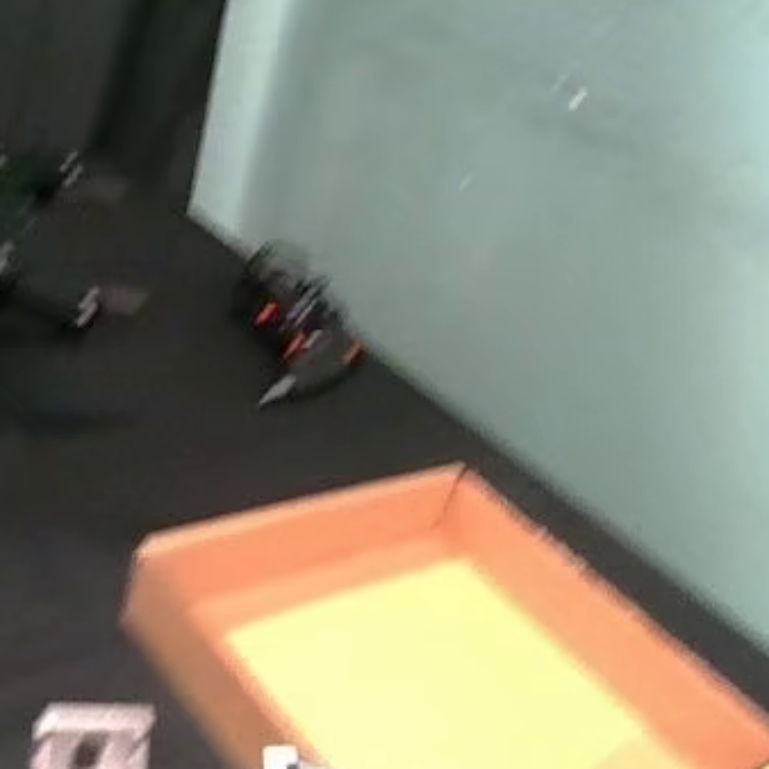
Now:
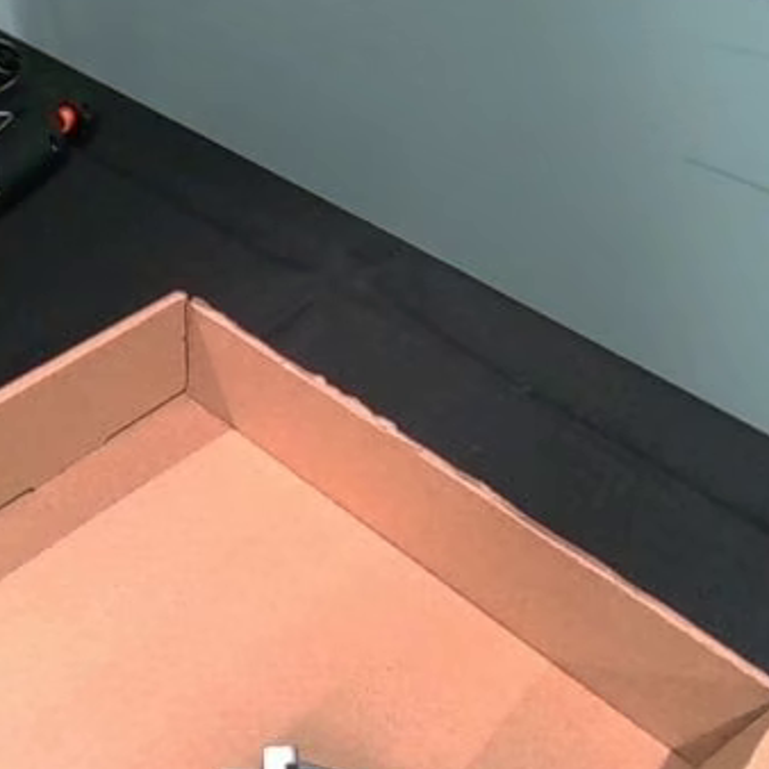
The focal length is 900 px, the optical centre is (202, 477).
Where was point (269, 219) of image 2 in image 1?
[472, 451]
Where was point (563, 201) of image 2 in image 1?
[637, 506]
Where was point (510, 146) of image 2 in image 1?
[605, 458]
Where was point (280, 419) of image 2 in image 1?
[496, 558]
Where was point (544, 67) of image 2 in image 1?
[642, 410]
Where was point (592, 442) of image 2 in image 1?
[671, 631]
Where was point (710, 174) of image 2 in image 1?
[750, 513]
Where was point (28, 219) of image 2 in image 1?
[322, 407]
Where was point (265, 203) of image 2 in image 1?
[469, 441]
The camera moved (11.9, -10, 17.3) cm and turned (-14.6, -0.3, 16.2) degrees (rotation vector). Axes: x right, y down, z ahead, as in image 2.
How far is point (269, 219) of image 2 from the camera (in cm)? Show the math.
In image 1: (472, 451)
Lens distortion: small
Without the rotation = (472, 451) rotated by (14.6, 0.3, -16.2) degrees = (439, 137)
Disparity in x = 439 − 269 = 170 px
Pixels from centre = 439 − 202 = 237 px
Depth = (focal length × move right − pixels from centre × move ahead) ÷ disparity = (900 × 11.9 − 237 × 17.3) ÷ 170 = (10710 − 4100.1) ÷ 170 = 6609.9 ÷ 170 = 38.9 cm
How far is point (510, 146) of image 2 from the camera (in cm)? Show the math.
In image 1: (605, 458)
Lens distortion: small
Without the rotation = (605, 458) rotated by (14.6, 0.3, -16.2) degrees = (577, 103)
Disparity in x = 577 − 510 = 67 px
Pixels from centre = 577 − 202 = 375 px
Depth = (focal length × move right − pixels from centre × move ahead) ÷ disparity = (900 × 11.9 − 375 × 17.3) ÷ 67 = (10710 − 6487.5) ÷ 67 = 4222.5 ÷ 67 = 63.0 cm
